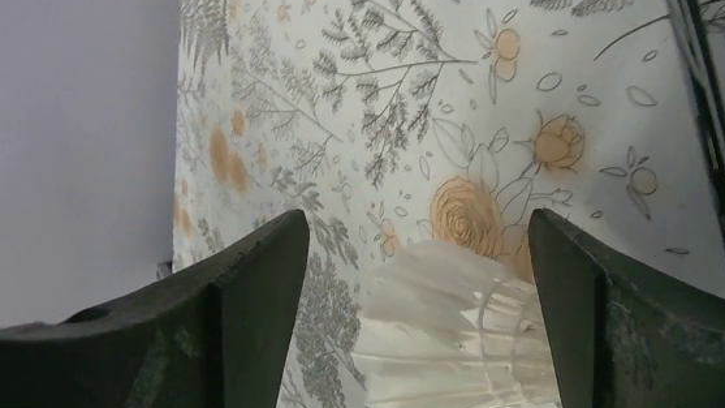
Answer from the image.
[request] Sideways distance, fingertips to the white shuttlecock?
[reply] right: 1.3 cm
